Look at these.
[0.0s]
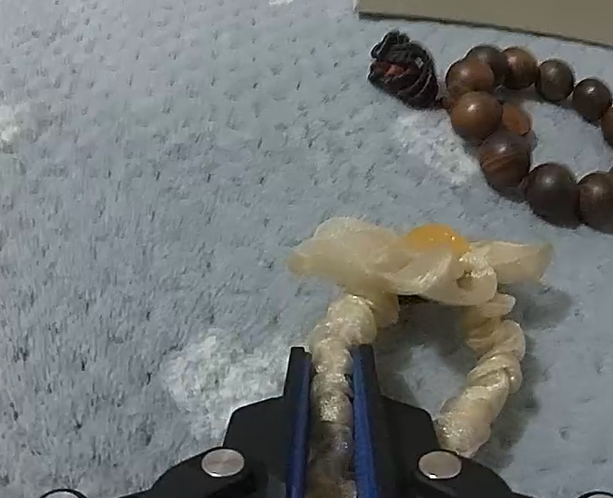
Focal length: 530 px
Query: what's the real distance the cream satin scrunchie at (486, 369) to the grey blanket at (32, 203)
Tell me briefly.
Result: About 152 millimeters apart.
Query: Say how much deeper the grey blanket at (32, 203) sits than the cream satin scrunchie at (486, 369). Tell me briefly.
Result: by 42 millimeters
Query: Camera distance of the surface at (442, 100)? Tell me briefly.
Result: 209 millimeters from the camera.
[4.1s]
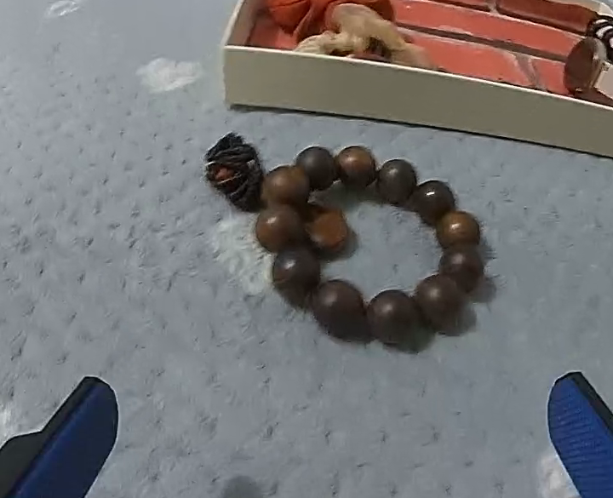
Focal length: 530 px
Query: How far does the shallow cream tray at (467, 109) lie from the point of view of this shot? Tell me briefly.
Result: Roughly 270 millimeters.
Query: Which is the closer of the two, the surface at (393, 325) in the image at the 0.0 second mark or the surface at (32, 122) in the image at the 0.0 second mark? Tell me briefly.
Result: The closer one is the surface at (393, 325) in the image at the 0.0 second mark.
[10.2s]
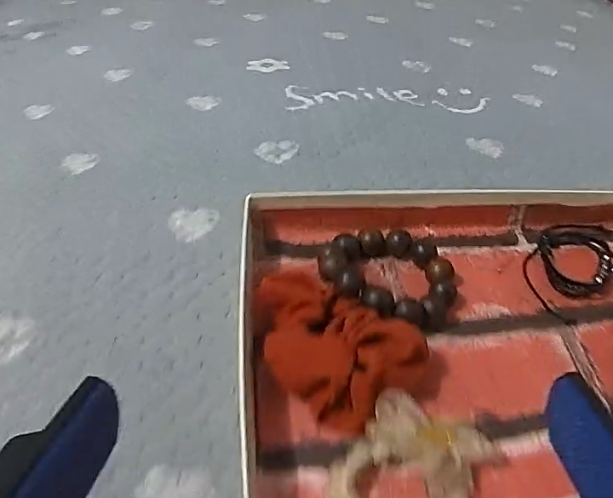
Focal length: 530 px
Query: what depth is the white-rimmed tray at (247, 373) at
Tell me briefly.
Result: Estimated at 266 millimeters.
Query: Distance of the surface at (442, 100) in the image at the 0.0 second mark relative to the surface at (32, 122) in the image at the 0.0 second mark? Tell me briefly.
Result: Best guess: 171 millimeters.
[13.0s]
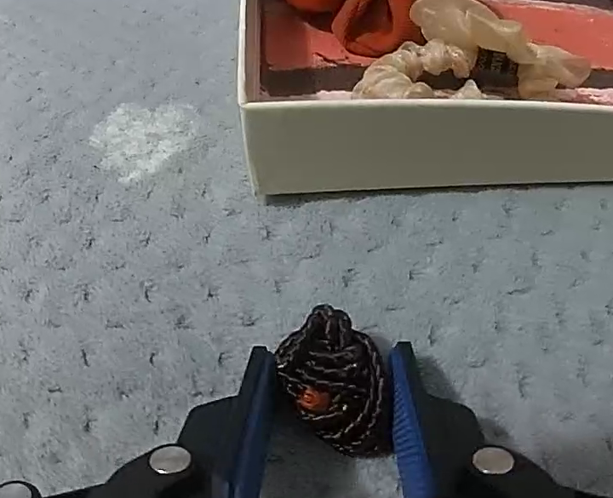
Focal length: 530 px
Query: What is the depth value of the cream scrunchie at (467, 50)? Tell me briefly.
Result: Around 159 millimeters.
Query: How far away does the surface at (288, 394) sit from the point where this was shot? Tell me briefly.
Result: Estimated at 117 millimeters.
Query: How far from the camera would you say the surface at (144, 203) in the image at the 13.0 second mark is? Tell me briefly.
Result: Looks like 159 millimeters.
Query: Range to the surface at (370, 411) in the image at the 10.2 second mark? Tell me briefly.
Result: It's about 257 millimeters away.
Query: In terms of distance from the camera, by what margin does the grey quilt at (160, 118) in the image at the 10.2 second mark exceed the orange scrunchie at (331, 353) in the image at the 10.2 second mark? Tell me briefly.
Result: Roughly 268 millimeters.
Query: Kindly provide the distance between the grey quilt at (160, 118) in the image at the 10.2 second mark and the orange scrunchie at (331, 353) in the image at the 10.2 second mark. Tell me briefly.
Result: That's roughly 370 millimeters.
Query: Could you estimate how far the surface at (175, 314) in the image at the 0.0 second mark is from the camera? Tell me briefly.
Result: That's 143 millimeters.
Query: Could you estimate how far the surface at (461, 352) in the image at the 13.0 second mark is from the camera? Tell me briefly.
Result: 128 millimeters or so.
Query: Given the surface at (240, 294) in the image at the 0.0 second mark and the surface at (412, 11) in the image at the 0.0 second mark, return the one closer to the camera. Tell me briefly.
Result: Going with the surface at (240, 294) in the image at the 0.0 second mark.
